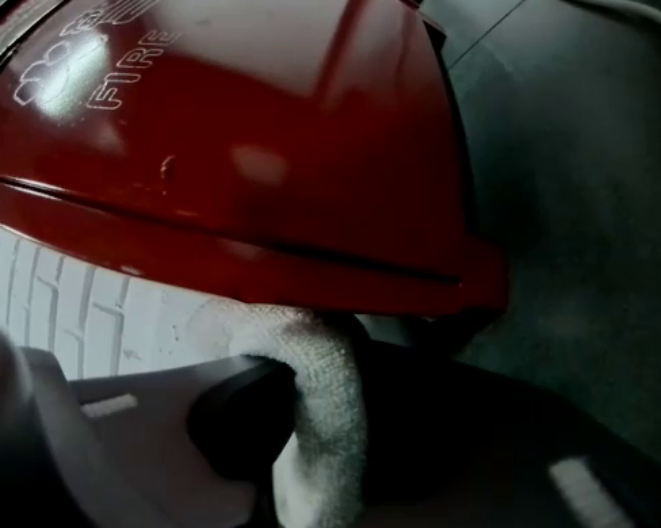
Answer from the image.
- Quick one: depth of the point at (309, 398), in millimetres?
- 79 mm
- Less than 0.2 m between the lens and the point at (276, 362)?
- yes
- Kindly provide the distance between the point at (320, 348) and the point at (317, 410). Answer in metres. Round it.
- 0.03 m
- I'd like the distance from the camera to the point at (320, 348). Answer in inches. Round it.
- 3 in
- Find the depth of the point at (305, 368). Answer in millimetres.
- 79 mm
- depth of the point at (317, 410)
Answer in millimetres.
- 77 mm
